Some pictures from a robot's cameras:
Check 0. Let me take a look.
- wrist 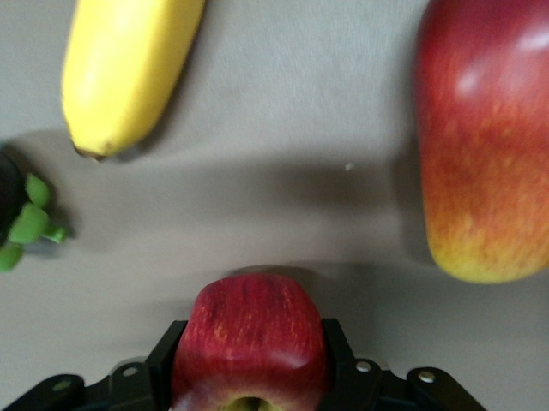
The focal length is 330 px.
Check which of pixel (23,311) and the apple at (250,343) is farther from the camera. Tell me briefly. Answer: Looks like pixel (23,311).
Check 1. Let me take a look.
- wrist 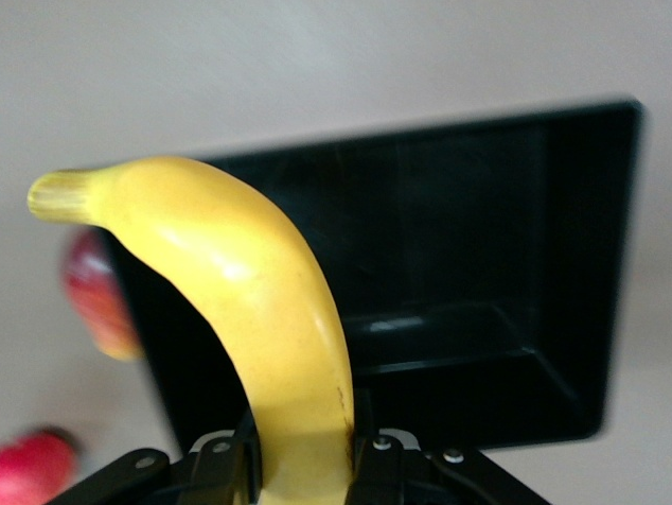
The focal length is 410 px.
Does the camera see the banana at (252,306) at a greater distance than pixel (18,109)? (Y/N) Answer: N
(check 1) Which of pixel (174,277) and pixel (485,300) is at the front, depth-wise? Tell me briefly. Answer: It's pixel (174,277).
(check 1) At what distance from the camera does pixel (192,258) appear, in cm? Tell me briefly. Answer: About 11.2 cm from the camera.
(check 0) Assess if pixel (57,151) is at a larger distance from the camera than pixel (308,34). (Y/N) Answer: Y
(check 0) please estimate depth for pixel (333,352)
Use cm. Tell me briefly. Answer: 12.6 cm or so.
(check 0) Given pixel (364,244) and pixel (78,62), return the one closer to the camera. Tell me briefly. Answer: Pixel (78,62) is closer.
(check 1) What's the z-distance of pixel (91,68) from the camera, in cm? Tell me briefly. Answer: 30.2 cm from the camera.
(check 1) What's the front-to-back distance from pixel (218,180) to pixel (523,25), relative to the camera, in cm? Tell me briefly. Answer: 16.4 cm, approximately.
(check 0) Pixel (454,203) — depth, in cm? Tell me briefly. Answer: Depth: 11.1 cm.
